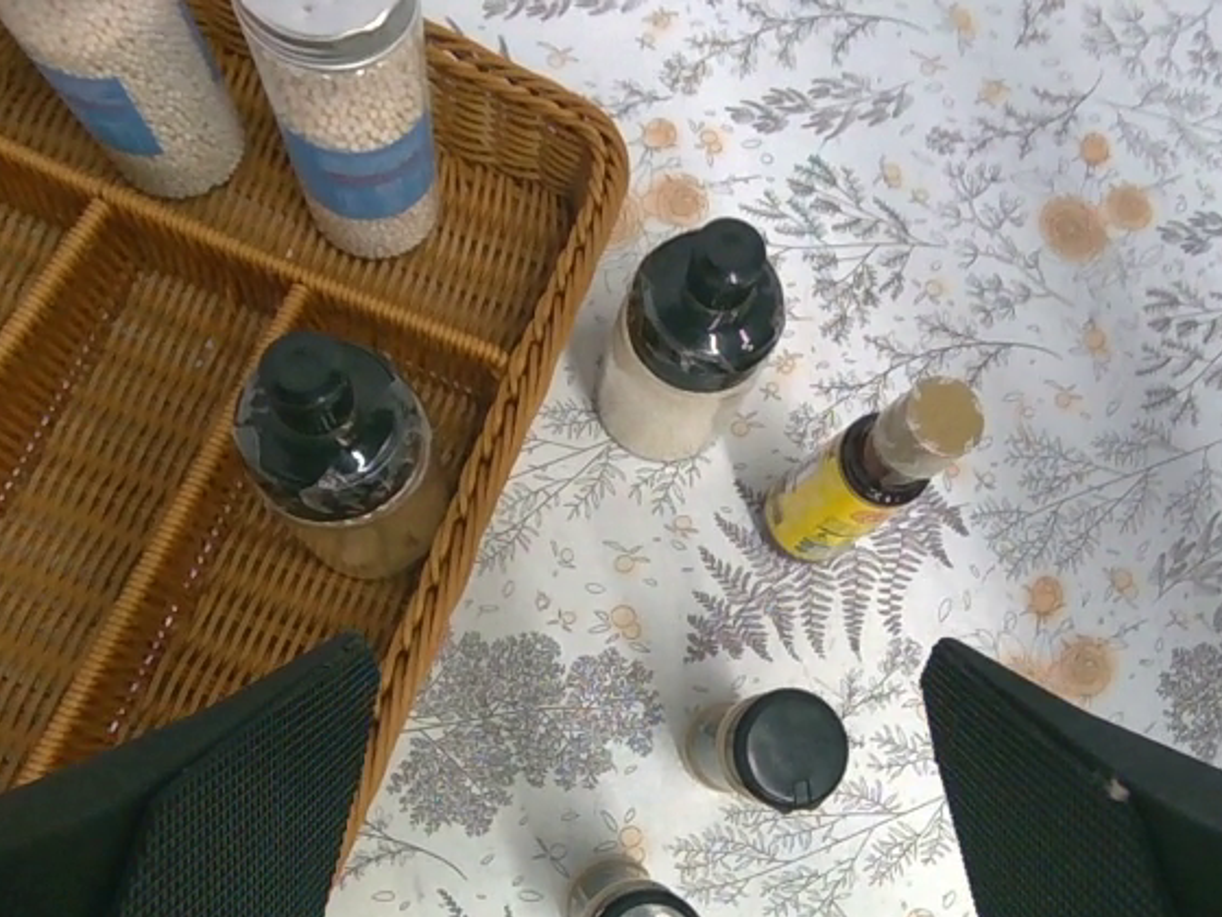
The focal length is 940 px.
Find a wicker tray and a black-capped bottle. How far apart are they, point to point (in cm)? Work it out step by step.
Wicker tray: at (22, 577), depth ≈ 37.9 cm
Black-capped bottle: at (697, 328), depth ≈ 33.5 cm
Offset across the image ≈ 28.8 cm
Depth offset = 37.9 − 33.5 = 4.4 cm
Distance = √(offset across the image² + depth offset²) = √(28.8² + 4.4²) = 29.1 cm
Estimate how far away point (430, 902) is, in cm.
38.6
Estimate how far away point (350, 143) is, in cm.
34.2
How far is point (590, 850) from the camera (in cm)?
40.2
